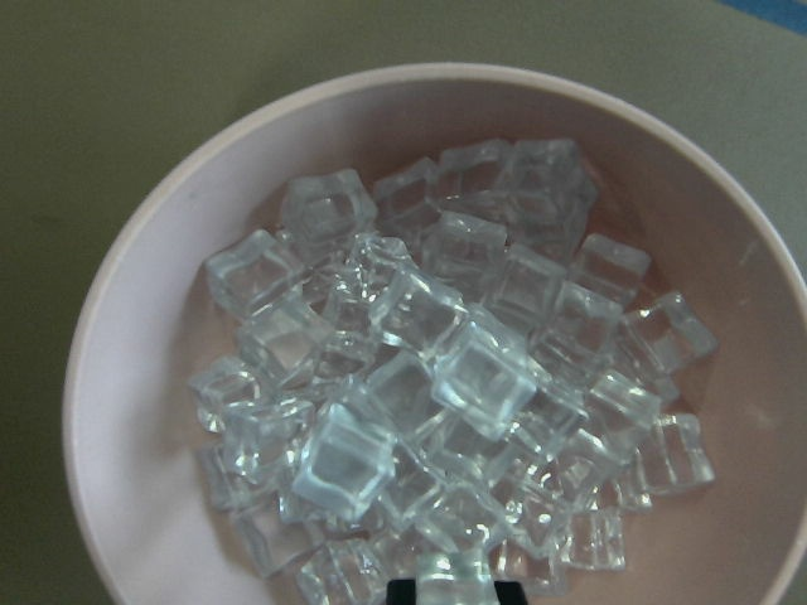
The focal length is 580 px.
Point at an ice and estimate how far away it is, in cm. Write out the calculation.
Pixel: (259, 270)
Edge pixels: (213, 298), (288, 248)
Span in the image = √((288 - 213)² + (298 - 248)²) = 90 px
Actual span ≈ 2.9 cm
Depth = focal length × actual span / span in the image = 580 × 2.9 / 90 = 18.7 cm
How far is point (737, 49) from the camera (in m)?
0.224
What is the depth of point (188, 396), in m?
0.202
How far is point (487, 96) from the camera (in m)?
0.143
